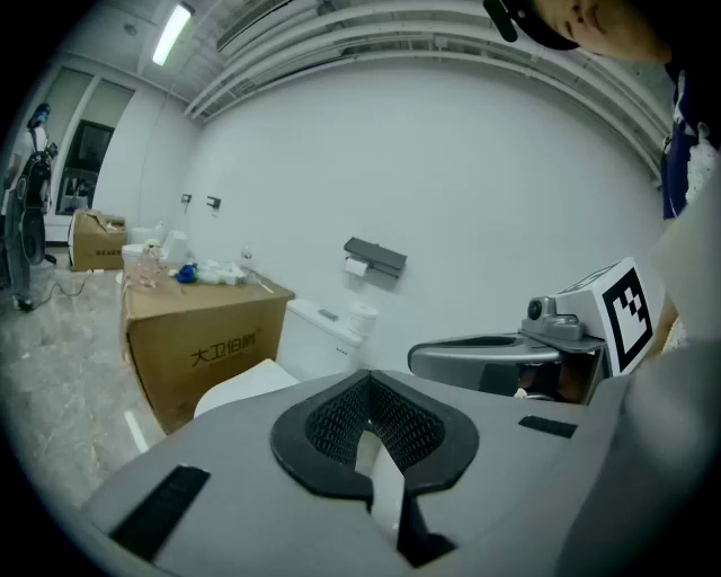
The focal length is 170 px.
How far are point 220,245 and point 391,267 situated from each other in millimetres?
1569

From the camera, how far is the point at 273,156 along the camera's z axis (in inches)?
40.07

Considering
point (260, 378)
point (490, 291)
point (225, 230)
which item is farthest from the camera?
point (225, 230)

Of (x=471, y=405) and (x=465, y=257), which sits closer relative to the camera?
(x=471, y=405)

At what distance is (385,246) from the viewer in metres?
0.789

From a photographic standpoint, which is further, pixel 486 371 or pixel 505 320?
pixel 505 320

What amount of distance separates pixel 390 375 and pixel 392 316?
0.719 meters

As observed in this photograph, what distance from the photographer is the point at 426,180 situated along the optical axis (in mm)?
701

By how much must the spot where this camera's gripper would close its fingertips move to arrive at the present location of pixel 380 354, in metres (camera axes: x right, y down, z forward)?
(0.070, 0.284, 0.720)

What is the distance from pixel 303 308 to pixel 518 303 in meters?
0.949

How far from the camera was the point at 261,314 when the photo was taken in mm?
787

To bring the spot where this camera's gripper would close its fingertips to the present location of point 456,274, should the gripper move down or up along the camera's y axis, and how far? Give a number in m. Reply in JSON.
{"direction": "up", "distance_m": 0.115}

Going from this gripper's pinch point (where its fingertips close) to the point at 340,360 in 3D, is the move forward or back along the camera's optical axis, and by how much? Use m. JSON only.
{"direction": "forward", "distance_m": 0.484}

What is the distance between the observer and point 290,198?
96.5 cm

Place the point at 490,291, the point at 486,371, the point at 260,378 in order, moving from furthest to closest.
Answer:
the point at 490,291, the point at 260,378, the point at 486,371

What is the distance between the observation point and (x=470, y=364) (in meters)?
0.092

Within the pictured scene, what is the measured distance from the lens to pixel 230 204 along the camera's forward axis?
3.943 feet

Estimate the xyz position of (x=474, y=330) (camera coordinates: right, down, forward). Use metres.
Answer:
(0.501, 0.194, 0.686)

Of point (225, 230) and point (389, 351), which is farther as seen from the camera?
point (225, 230)

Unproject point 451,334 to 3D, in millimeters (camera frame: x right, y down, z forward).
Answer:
(396, 211, 719)

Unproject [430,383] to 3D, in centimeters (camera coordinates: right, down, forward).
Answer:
(3.7, 5.4, 8.4)

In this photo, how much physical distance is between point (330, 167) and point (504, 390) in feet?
3.715

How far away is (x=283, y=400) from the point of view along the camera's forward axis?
0.066 meters

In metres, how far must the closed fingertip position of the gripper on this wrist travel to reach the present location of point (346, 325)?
0.518

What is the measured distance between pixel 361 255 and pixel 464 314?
0.539 meters

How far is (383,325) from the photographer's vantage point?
32.24 inches

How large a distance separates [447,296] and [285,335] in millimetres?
736
